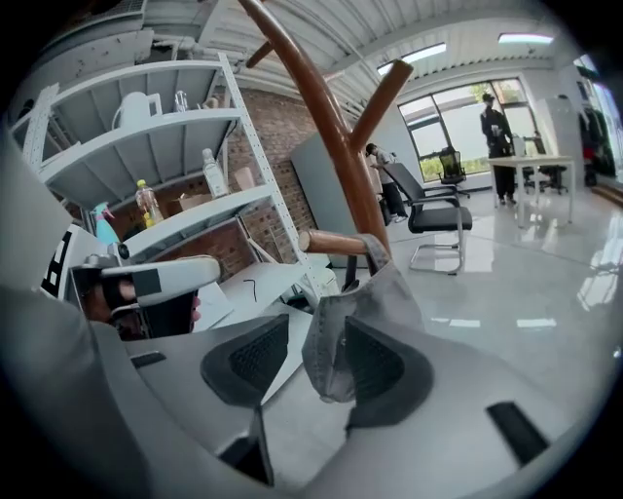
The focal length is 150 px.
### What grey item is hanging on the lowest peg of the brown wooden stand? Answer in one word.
Cap

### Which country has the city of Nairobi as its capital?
Nairobi is the capital of Kenya.

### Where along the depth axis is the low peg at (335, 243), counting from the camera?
In camera coordinates, the low peg at (335, 243) has a depth of 0.11 m.

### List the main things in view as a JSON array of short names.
["metal shelving unit", "wooden coat stand", "grey cap", "office chair", "table", "white jug", "spray bottle", "people", "windows", "brick wall"]

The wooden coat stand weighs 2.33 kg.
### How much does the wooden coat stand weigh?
2.33 kg

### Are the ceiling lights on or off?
The ceiling lights are on.

